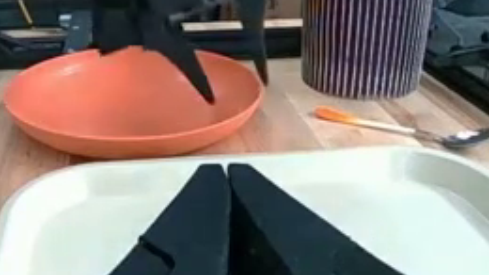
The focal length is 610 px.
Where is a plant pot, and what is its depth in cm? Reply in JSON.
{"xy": [363, 27], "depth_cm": 65.5}
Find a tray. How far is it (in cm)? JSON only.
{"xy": [414, 202], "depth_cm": 47.4}
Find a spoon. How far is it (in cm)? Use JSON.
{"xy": [469, 138], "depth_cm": 56.4}
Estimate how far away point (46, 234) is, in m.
0.435
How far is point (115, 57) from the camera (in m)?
0.709
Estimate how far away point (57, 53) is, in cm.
81.9
